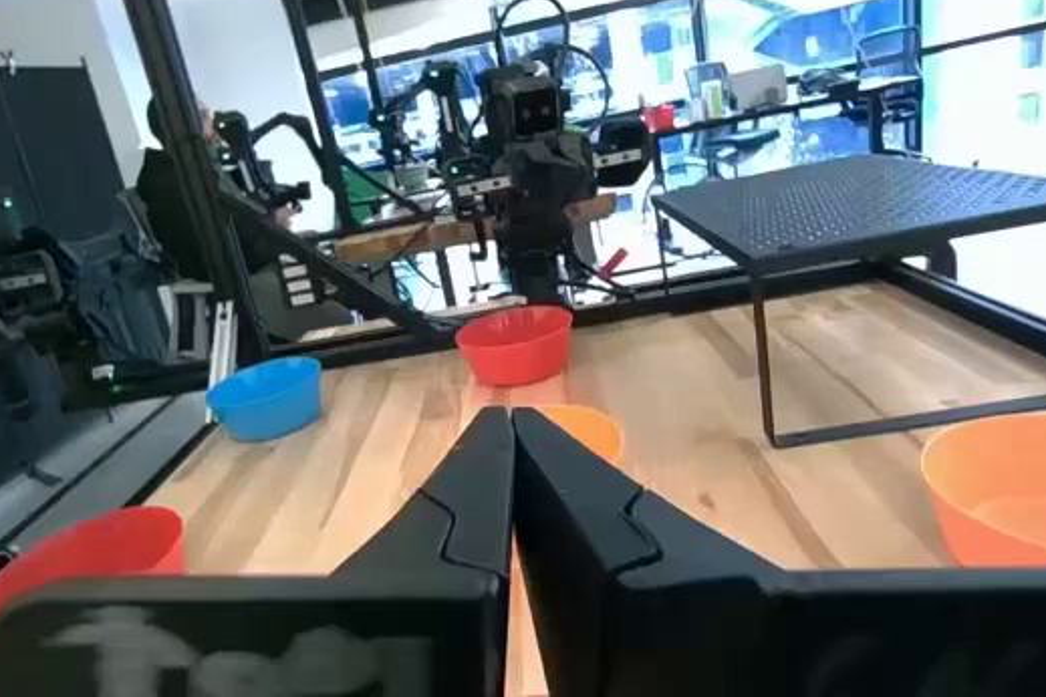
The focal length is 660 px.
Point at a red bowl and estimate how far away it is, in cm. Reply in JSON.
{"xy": [533, 361], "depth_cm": 62.8}
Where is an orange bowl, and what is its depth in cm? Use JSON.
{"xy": [1016, 468], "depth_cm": 33.9}
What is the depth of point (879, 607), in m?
0.03
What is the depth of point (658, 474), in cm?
44.6
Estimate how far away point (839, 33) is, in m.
4.22
